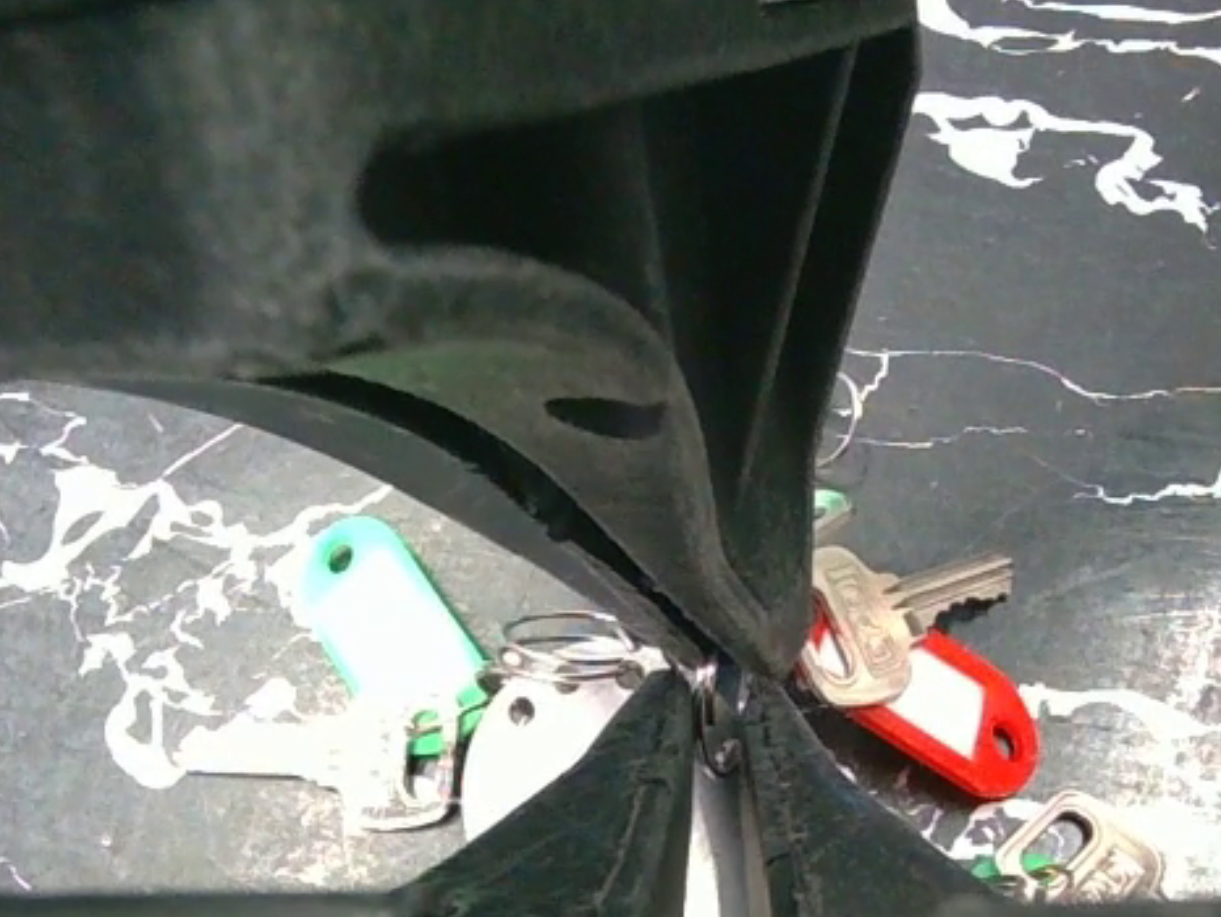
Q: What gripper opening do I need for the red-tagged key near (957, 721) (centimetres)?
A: 2.4 centimetres
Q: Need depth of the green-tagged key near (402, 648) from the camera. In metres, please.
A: 0.201 metres
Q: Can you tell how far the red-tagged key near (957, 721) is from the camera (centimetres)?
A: 17.4 centimetres
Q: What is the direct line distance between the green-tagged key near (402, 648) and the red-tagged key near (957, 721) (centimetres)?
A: 9.8 centimetres
